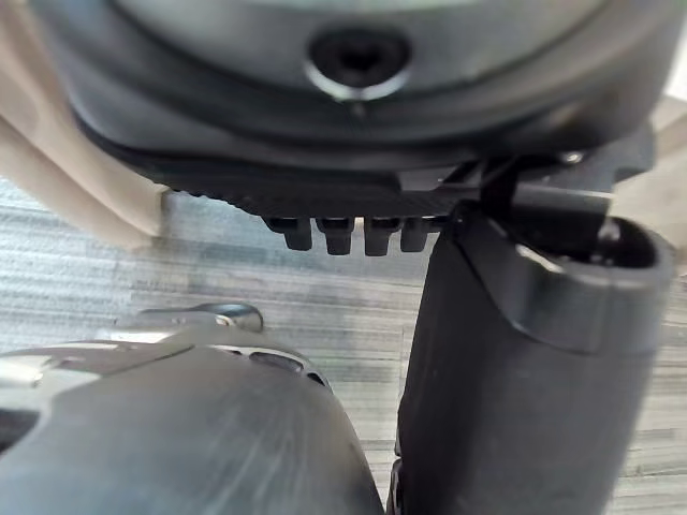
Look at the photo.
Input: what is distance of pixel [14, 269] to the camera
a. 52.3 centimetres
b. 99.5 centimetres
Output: a. 52.3 centimetres
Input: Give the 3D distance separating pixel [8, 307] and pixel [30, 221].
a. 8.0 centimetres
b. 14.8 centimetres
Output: b. 14.8 centimetres
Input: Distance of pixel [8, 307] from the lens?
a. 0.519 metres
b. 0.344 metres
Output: a. 0.519 metres
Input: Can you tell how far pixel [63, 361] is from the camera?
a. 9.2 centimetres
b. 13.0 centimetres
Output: a. 9.2 centimetres
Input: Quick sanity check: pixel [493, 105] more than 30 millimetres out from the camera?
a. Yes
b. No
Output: a. Yes
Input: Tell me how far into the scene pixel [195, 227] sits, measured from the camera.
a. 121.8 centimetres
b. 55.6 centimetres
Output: b. 55.6 centimetres
